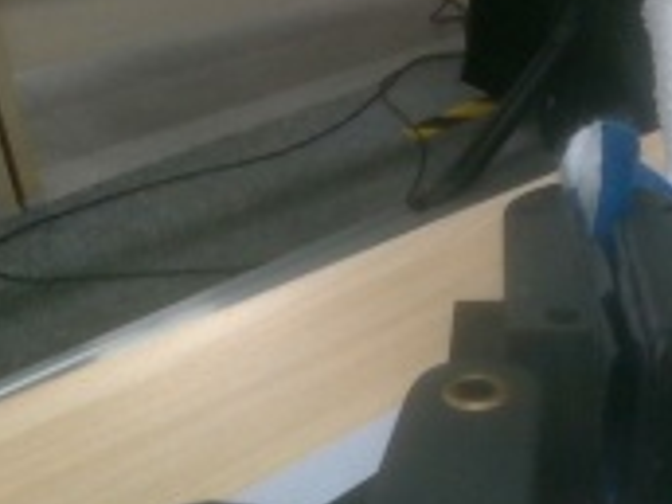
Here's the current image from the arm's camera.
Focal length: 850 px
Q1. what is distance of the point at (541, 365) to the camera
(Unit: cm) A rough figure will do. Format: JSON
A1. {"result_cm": 8}

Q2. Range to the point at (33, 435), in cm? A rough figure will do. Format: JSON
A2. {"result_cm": 35}

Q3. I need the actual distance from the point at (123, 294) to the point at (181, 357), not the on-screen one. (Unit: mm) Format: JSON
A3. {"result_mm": 981}

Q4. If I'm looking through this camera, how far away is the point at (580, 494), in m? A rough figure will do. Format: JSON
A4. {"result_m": 0.08}

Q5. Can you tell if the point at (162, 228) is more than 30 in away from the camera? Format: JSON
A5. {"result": true}

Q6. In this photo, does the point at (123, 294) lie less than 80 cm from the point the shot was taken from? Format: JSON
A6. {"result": false}

